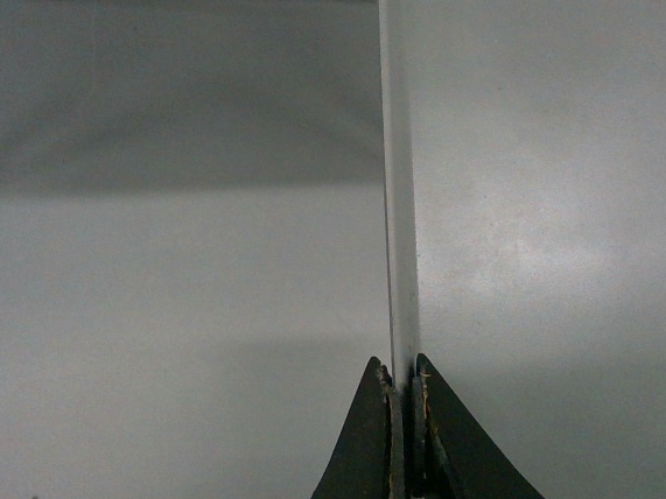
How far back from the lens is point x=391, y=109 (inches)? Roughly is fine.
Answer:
5 inches
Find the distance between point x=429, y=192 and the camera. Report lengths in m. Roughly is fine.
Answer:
0.12 metres
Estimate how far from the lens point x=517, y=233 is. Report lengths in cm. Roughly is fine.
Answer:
11 centimetres
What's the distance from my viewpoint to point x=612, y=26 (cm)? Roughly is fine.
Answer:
13 centimetres
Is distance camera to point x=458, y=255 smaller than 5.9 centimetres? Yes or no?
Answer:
no
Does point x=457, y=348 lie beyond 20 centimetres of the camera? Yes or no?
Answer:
no
